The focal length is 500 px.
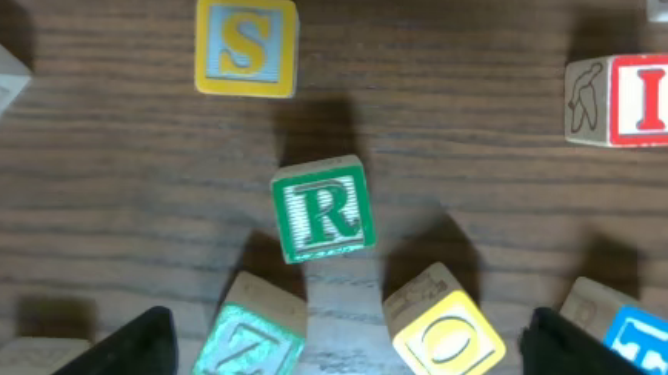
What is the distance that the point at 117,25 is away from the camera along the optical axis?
178mm

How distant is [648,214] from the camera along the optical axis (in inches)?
7.69

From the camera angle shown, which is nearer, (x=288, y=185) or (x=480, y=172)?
(x=288, y=185)

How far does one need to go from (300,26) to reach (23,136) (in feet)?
0.358

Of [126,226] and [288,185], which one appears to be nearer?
[288,185]

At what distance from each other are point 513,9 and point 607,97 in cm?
4.9

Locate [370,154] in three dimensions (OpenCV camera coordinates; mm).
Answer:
(14, -13, 188)

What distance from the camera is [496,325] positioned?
7.90 inches

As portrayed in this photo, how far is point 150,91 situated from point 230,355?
0.097 metres

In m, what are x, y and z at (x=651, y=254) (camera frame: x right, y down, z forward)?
(0.127, 0.027, 0.198)

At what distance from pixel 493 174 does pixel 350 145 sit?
56 mm

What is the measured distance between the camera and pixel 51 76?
18.1 centimetres

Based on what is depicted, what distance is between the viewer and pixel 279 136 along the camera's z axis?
18.6cm

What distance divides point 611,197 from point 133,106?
0.611 ft

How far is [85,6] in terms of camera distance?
0.580 ft

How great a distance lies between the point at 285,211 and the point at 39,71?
106 millimetres

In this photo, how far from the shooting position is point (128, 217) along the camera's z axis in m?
0.190

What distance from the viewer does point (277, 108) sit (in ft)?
0.606

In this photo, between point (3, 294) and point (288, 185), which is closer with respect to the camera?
point (288, 185)

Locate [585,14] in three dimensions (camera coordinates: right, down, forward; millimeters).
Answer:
(95, -65, 182)

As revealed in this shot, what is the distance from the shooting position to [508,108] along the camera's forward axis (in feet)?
0.613
